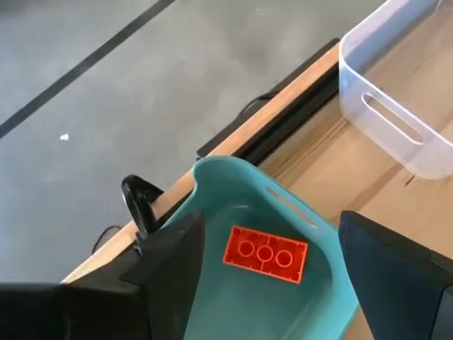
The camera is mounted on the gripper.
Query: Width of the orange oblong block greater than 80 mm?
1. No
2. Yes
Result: 1
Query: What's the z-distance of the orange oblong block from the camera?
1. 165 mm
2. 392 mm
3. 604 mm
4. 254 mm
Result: 4
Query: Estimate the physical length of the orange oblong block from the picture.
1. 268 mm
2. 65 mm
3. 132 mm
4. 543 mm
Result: 2
